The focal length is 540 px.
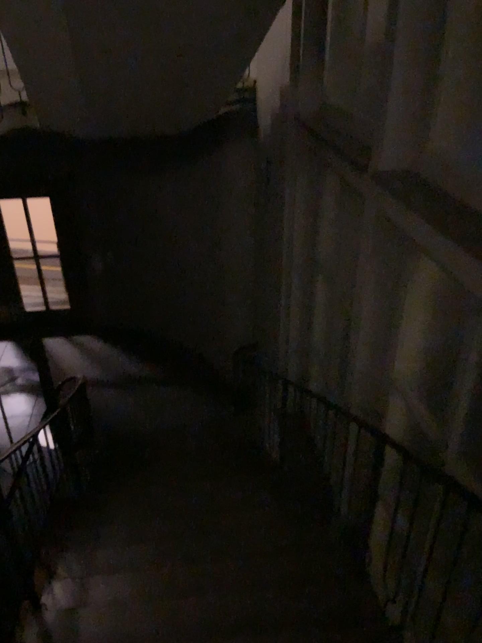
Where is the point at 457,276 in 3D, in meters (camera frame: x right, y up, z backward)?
(0.80, 0.14, -1.99)

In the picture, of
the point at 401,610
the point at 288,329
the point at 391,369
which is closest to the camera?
the point at 401,610

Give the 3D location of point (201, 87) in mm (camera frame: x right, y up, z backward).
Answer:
(-271, 1571, -3727)

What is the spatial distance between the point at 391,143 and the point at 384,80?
287mm

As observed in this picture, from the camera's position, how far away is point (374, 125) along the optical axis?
8.99ft

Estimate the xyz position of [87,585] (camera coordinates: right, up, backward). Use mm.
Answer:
(-784, -1394, -2768)

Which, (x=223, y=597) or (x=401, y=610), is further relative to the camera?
(x=223, y=597)

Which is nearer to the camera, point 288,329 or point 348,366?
point 348,366

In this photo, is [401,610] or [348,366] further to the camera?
[348,366]

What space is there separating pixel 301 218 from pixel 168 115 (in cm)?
133

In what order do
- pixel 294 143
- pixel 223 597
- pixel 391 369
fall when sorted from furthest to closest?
1. pixel 294 143
2. pixel 391 369
3. pixel 223 597

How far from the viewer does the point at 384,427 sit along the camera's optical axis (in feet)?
10.5

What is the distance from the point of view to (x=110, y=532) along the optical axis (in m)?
3.42

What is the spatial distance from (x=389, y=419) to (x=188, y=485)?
1783 mm

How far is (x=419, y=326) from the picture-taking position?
2887 mm

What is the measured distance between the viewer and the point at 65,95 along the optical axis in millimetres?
3598

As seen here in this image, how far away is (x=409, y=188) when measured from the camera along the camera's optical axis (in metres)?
2.42

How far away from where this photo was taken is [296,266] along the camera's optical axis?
4652mm

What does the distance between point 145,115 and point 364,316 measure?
2.38m

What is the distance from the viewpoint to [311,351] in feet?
14.9

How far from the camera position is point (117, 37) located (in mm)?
2859

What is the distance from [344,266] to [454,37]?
5.91 ft

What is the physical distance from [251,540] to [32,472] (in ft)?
4.40
